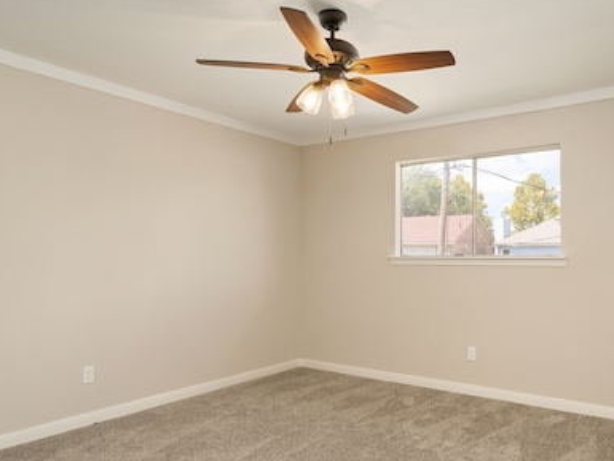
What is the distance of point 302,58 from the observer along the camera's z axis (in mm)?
3096

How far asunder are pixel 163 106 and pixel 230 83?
2.44 ft

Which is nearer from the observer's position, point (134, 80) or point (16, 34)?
point (16, 34)

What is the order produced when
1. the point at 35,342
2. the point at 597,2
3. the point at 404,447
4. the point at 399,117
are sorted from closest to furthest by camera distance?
1. the point at 597,2
2. the point at 404,447
3. the point at 35,342
4. the point at 399,117

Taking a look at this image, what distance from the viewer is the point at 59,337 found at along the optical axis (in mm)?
3449

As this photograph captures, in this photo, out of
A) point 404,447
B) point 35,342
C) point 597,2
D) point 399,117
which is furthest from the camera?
point 399,117

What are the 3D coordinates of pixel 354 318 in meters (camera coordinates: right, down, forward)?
(0.49, 0.88, 4.68)

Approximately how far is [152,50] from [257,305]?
2467 millimetres

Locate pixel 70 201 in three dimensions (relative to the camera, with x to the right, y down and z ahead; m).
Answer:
(-1.56, -0.18, 3.56)

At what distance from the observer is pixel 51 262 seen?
11.3 ft

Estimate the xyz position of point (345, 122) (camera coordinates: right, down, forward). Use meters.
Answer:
(0.38, -1.00, 4.45)

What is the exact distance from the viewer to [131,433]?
10.9 ft

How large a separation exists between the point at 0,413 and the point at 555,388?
3.73m

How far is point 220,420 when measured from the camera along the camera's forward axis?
347cm

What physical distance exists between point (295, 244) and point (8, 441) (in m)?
2.82

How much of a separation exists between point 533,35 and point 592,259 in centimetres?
168

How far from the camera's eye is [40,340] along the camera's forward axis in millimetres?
3367

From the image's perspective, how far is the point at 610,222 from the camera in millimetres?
3141

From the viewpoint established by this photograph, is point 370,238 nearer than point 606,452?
No

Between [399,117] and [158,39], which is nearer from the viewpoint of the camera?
[158,39]

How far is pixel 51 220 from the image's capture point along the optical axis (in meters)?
3.47

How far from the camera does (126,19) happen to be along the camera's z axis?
2753 millimetres

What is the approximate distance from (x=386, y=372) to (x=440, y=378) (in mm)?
569
